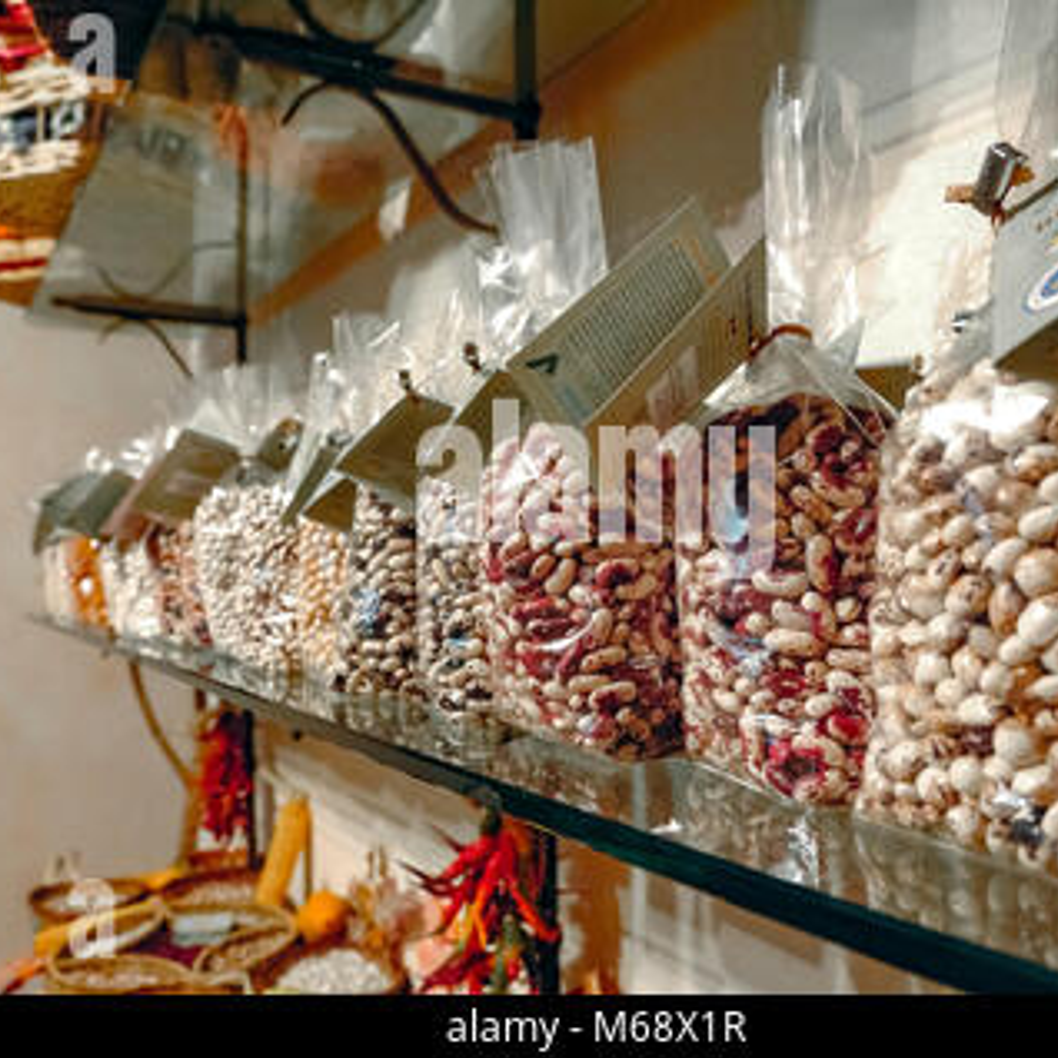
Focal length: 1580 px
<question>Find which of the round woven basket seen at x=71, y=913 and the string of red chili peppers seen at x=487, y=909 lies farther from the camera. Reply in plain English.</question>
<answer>The farther one is the round woven basket.</answer>
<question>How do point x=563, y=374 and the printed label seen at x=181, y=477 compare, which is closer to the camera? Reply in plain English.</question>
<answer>Going with point x=563, y=374.</answer>
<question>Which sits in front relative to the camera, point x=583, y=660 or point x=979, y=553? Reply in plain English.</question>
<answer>point x=979, y=553</answer>
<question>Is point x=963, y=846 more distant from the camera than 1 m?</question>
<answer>no</answer>
